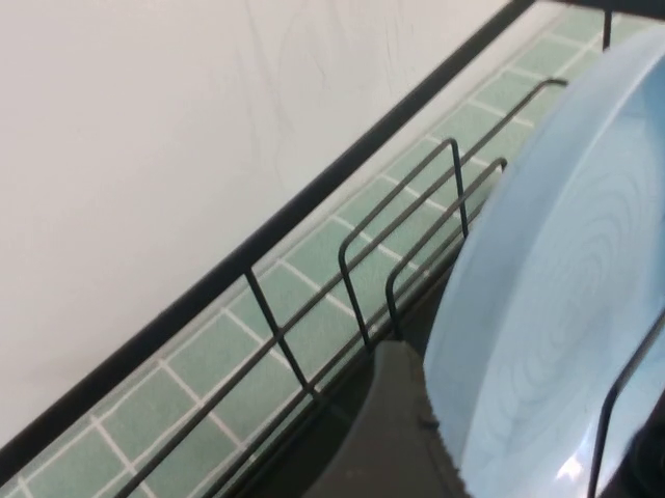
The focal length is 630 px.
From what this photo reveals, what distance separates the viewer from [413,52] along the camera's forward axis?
0.455 metres

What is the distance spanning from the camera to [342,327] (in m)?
0.382

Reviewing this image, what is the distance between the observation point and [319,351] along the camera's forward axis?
0.373 meters

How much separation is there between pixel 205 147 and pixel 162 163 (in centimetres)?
2.8

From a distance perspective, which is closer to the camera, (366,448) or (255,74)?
(366,448)

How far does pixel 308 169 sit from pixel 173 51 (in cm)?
13.3

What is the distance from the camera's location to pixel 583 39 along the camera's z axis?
0.503 metres

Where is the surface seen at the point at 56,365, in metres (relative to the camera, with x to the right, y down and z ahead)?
(-0.157, 0.063, 0.370)

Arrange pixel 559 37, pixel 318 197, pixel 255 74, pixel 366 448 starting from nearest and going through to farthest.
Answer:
pixel 366 448
pixel 318 197
pixel 255 74
pixel 559 37

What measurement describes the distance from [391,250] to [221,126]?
133 mm

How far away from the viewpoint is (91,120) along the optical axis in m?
0.321

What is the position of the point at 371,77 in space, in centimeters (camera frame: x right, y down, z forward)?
(3.2, -12.5, 43.8)

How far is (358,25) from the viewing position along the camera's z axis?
0.411 meters

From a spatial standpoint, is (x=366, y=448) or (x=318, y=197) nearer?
(x=366, y=448)

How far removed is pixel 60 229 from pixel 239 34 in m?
0.145

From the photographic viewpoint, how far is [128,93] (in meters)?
0.328

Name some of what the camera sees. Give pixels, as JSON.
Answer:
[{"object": "plate", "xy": [567, 300]}]

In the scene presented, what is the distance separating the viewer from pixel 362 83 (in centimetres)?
43.5
